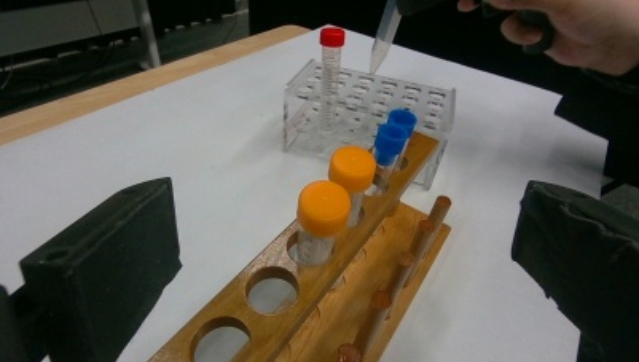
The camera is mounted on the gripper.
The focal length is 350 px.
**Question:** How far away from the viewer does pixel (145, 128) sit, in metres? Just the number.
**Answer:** 0.381

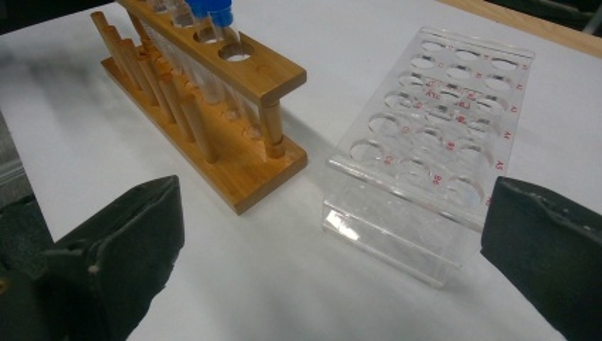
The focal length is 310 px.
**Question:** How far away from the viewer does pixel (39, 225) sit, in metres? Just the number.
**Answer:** 0.282

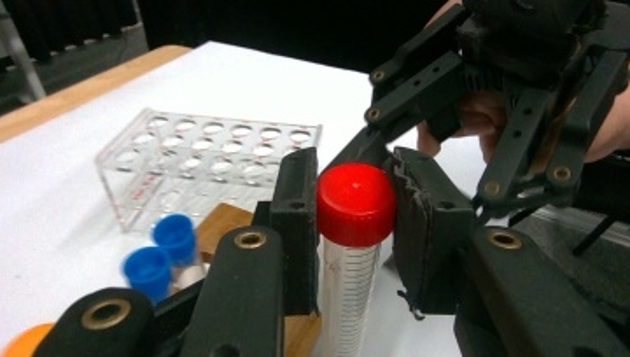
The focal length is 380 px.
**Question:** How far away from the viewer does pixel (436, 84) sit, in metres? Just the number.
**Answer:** 0.172

